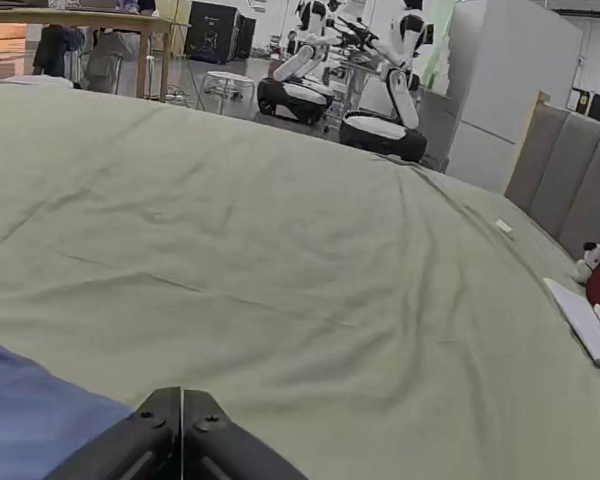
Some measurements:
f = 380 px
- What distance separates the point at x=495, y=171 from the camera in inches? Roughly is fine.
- 123 inches.
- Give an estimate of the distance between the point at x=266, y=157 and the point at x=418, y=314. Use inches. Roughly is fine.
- 19 inches.
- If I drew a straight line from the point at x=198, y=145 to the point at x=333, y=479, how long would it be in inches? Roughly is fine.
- 26 inches.
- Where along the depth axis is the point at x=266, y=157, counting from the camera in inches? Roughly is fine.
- 31 inches.
